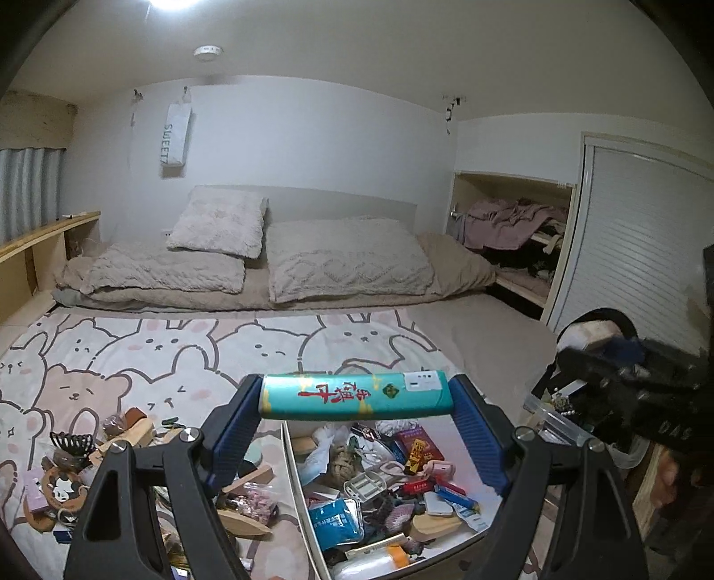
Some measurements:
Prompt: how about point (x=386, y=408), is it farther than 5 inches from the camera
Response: Nope

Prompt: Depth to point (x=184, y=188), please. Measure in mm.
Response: 1013 millimetres

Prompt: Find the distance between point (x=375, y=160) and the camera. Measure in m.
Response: 1.263 metres

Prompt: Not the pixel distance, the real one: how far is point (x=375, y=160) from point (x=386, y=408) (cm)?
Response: 140.5 centimetres

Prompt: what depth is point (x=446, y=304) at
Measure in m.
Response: 1.101 metres

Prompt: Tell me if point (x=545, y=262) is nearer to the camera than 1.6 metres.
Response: Yep

